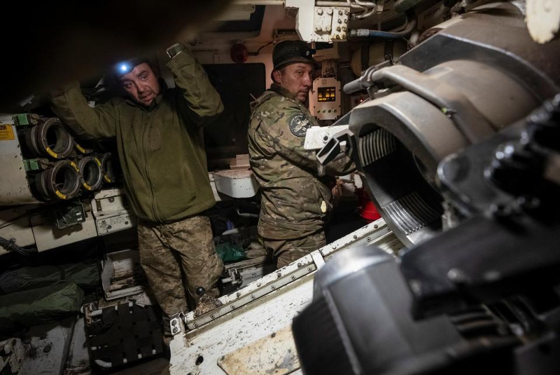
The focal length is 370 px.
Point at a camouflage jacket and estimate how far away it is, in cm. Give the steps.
Position in the image: (287, 167)
Opposite edges: (272, 85), (301, 236)
Apparent size = √((301 - 272)² + (236 - 85)²) = 154 px
Real size ≈ 82.7 cm
Depth = focal length × real size / apparent size = 370 × 82.7 / 154 = 198.7 cm
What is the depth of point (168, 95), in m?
2.06
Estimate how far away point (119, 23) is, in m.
0.62
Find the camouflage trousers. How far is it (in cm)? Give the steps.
Position in the image: (179, 260)
Opposite edges: (175, 223), (184, 311)
Apparent size = √((184 - 175)² + (311 - 223)²) = 88 px
Real size ≈ 50.7 cm
Depth = focal length × real size / apparent size = 370 × 50.7 / 88 = 213.2 cm
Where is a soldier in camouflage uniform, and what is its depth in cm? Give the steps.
Position in the image: (161, 168)
Opposite edges: (135, 61), (186, 308)
Apparent size = √((186 - 135)² + (308 - 61)²) = 252 px
Real size ≈ 138.9 cm
Depth = focal length × real size / apparent size = 370 × 138.9 / 252 = 203.9 cm
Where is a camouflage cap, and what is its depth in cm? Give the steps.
Position in the image: (292, 54)
Opposite edges: (272, 55), (316, 51)
Apparent size = √((316 - 272)² + (55 - 51)²) = 44 px
Real size ≈ 25.6 cm
Depth = focal length × real size / apparent size = 370 × 25.6 / 44 = 215.3 cm
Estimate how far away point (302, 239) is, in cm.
199.8
